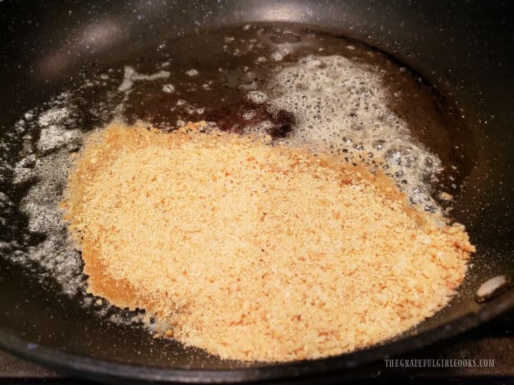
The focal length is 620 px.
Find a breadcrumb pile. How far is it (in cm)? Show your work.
Pixel: (254, 243)
Edges: (65, 199), (457, 286)
Span in the image = √((457 - 65)² + (286 - 199)²) = 402 px
Actual span ≈ 17.0 cm
Distance from the camera = focal length × actual span / span in the image = 620 × 17.0 / 402 = 26.2 cm
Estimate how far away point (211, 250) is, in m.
0.26
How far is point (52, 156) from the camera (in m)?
0.31
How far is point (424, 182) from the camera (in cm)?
29.8
